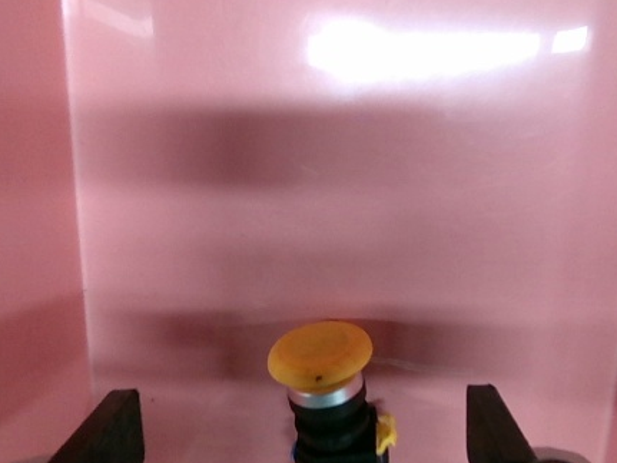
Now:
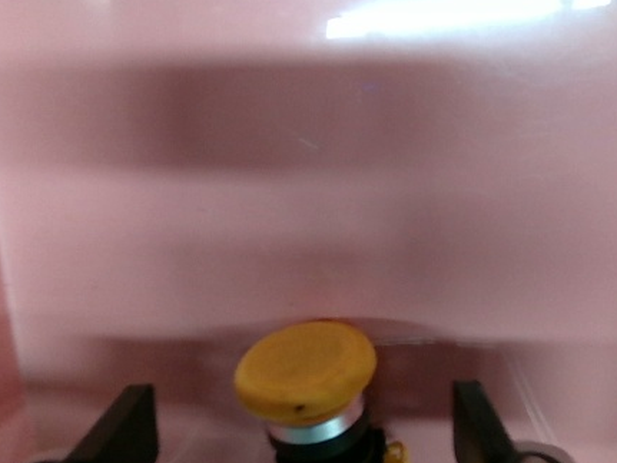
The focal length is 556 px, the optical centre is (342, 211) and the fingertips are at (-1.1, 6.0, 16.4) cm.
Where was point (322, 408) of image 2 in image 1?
[333, 380]
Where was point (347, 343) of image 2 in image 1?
[351, 335]
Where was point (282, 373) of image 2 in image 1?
[304, 354]
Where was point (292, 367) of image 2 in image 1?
[312, 350]
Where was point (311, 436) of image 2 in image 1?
[323, 402]
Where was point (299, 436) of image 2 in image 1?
[314, 402]
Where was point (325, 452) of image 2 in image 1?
[333, 415]
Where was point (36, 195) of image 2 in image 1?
[111, 204]
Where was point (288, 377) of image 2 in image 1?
[308, 357]
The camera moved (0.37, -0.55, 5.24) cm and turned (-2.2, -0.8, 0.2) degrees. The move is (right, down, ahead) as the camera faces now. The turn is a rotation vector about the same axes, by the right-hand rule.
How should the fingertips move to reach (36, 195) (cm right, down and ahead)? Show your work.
Same point in image 1: (111, 204)
Lens distortion: small
Corrected for the turn = (111, 204) rotated by (2.2, 0.8, -0.2) degrees = (120, 184)
Disparity in x = 120 − 36 = 84 px
Pixels from centre = 120 − 342 = -222 px
Depth = (focal length × move right − pixels from centre × move ahead) ÷ disparity = (556 × 0.37 − (-222) × 5.24) ÷ 84 = (205.72 − (-1163.28)) ÷ 84 = 1369 ÷ 84 = 16.3 cm
Right of the camera = (x − centre x) × depth ÷ focal length = (36 − 342) × 16.3 ÷ 556 = -9.0 cm
Down from the camera = (y − centre y) × depth ÷ focal length = (195 − 211) × 16.3 ÷ 556 = -0.5 cm
From the fingertips = (right, down, depth) − fingertips = (-9.0, -0.5, 16.3) − (-1.1, 6.0, 16.4) = (-7.9, -6.5, -0.1) cm
Would the fingertips close on that exact spot? no
